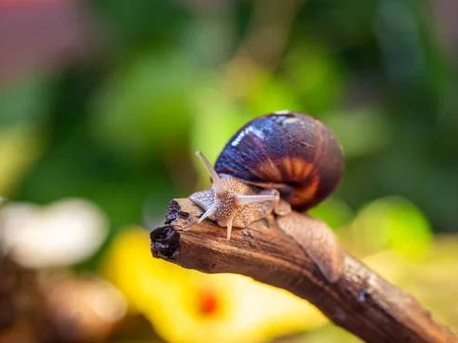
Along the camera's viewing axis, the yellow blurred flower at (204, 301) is 343mm out.
